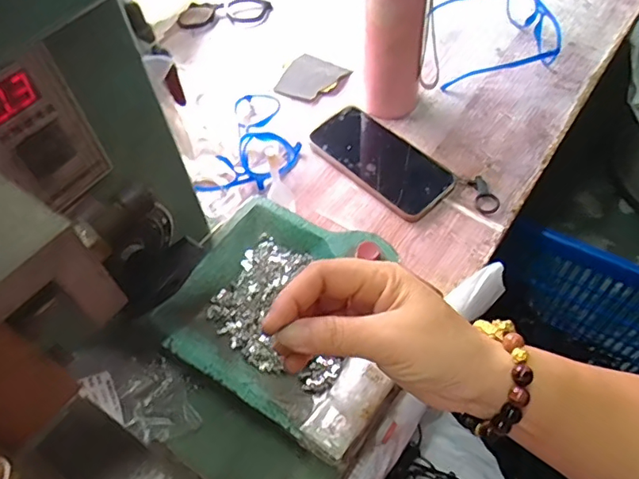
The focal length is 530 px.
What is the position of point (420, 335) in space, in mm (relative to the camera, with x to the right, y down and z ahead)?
(55, 52, 279)

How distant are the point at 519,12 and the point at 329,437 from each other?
597 millimetres

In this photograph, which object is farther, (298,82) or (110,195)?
(298,82)

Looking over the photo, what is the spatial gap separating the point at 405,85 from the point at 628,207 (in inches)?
45.33

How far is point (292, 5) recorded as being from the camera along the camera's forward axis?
2.408 feet

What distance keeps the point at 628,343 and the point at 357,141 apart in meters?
0.78

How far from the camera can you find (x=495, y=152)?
57.3cm

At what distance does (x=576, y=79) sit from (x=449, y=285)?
1.124 ft

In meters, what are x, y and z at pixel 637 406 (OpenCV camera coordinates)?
(0.183, 0.096, 0.292)

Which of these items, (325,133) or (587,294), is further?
(587,294)

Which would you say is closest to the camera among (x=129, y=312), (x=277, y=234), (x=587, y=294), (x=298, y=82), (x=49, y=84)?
(x=49, y=84)

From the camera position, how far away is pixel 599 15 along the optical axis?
704 millimetres

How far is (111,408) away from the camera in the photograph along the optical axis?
0.37m

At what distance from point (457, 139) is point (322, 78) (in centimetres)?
18.5

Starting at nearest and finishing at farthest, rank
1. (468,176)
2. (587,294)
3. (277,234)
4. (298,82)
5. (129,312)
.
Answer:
(129,312), (277,234), (468,176), (298,82), (587,294)

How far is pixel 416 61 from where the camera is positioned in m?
0.56

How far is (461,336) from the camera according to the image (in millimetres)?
284

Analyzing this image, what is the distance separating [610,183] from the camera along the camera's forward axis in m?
1.42

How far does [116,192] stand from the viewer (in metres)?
0.34

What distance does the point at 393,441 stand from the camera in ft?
1.40

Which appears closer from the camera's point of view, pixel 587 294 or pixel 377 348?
pixel 377 348

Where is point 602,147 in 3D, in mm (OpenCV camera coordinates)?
(772, -251, 1375)

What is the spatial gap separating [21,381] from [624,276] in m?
0.94
